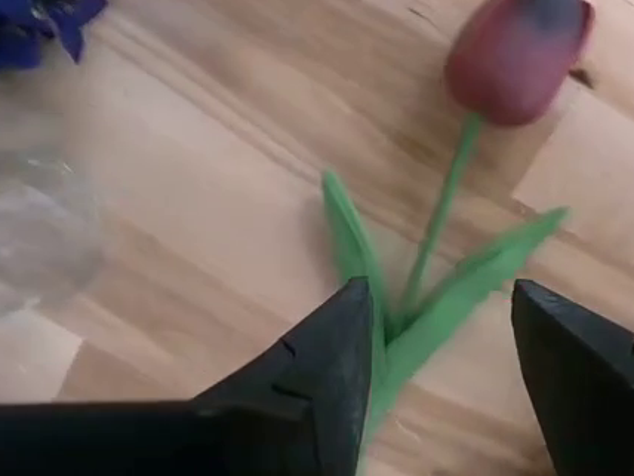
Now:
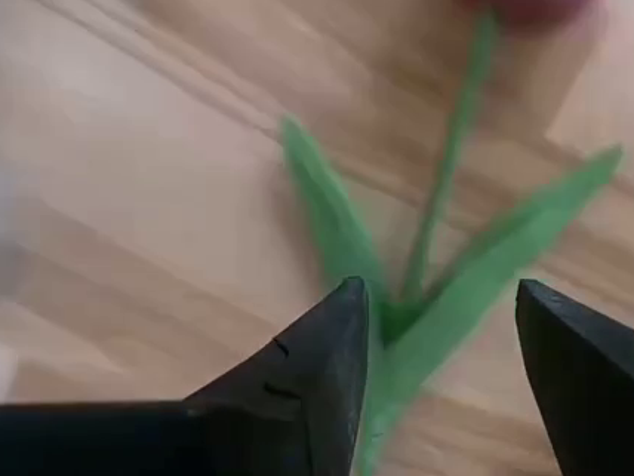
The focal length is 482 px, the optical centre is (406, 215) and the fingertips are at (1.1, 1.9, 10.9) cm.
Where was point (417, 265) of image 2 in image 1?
[412, 285]
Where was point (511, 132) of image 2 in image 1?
[488, 193]
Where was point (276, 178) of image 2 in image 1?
[313, 213]
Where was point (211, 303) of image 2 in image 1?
[248, 305]
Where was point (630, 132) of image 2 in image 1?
[572, 198]
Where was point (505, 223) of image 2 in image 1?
[481, 256]
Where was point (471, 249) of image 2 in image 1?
[455, 275]
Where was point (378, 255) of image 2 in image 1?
[383, 276]
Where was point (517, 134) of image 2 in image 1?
[492, 194]
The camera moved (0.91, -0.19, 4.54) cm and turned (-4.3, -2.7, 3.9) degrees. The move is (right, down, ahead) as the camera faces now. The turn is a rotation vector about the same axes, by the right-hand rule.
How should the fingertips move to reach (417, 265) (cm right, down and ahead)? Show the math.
Match in image 1: (412, 285)
Lens distortion: small
Without the rotation = (412, 285) rotated by (4.3, 2.7, -3.9) degrees = (438, 247)
Parallax in x = 438 − 417 = 21 px
Pixels from centre = 438 − 406 = 32 px
Depth = (focal length × move right − pixels from centre × move ahead) / parallax = (482 × 0.91 − 32 × 4.54) / 21 = (438.62 − 145.28) / 21 = 293.34 / 21 = 14.0 cm
Right of the camera = (x − centre x) × depth / focal length = (417 − 406) × 14.0 / 482 = 0.3 cm
Down from the camera = (y − centre y) × depth / focal length = (265 − 215) × 14.0 / 482 = 1.5 cm
Offset = (right, down, depth) − fingertips = (0.3, 1.5, 14.0) − (1.1, 1.9, 10.9) = (-0.8, -0.4, 3.1) cm
Between the fingers? no
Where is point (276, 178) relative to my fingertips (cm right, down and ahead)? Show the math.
Match in image 1: (313, 213)
Lens distortion: small
Without the rotation = (313, 213) rotated by (4.3, 2.7, -3.9) degrees = (335, 182)
Parallax in x = 335 − 276 = 59 px
Pixels from centre = 335 − 406 = -71 px
Depth = (focal length × move right − pixels from centre × move ahead) / parallax = (482 × 0.91 − (-71) × 4.54) / 59 = (438.62 − (-322.34)) / 59 = 760.96 / 59 = 12.9 cm
Right of the camera = (x − centre x) × depth / focal length = (276 − 406) × 12.9 / 482 = -3.5 cm
Down from the camera = (y − centre y) × depth / focal length = (178 − 215) × 12.9 / 482 = -1.0 cm
Offset = (right, down, depth) − fingertips = (-3.5, -1.0, 12.9) − (1.1, 1.9, 10.9) = (-4.6, -2.9, 2.0) cm
Between the fingers? no
